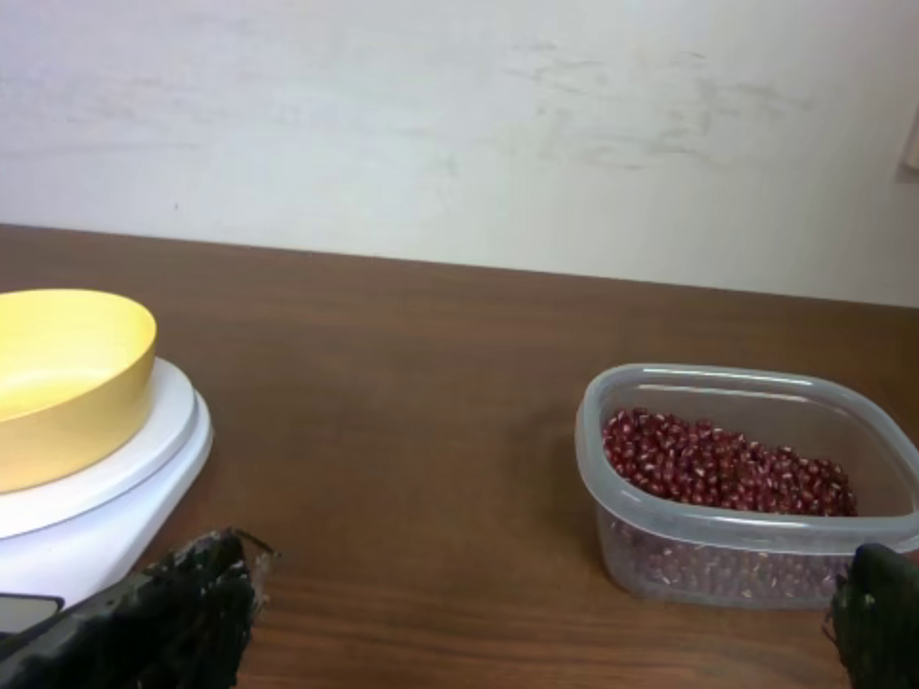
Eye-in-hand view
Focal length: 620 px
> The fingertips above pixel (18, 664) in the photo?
yes
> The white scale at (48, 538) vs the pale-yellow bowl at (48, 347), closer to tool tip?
the white scale
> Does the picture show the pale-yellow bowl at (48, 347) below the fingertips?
no
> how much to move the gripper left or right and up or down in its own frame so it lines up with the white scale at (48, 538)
left: 21.8 cm, then down: 11.6 cm
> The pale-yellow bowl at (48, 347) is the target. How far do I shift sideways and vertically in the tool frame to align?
left: 27.1 cm, then down: 6.7 cm
